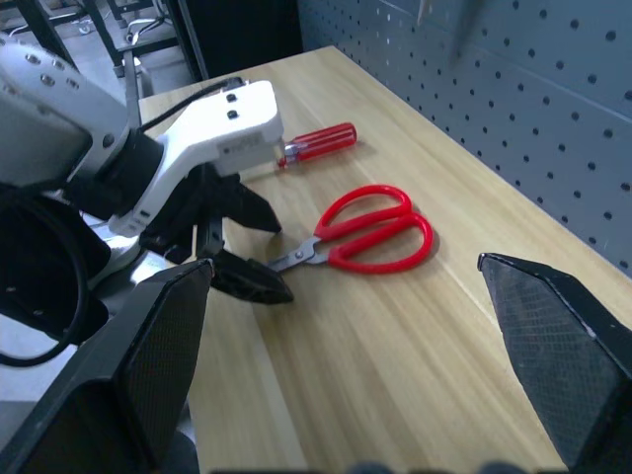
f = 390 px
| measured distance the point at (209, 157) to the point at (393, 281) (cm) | 15.1 |
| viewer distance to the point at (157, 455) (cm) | 6.9 |
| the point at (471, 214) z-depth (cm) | 30.8 |
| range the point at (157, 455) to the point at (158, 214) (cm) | 16.7 |
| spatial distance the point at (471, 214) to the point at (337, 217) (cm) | 10.7 |
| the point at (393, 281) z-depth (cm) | 27.5 |
